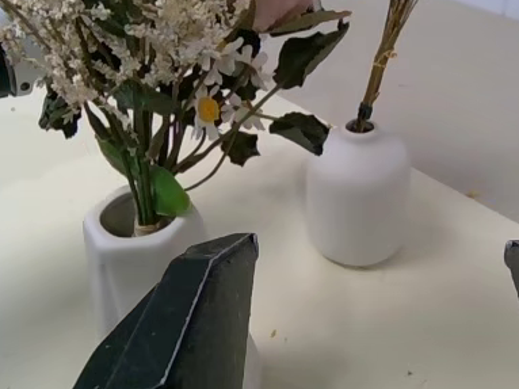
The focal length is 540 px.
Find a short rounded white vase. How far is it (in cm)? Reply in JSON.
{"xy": [358, 185], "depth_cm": 33.9}
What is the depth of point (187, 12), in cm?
16.0
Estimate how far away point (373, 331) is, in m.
0.335
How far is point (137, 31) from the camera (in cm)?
16.2
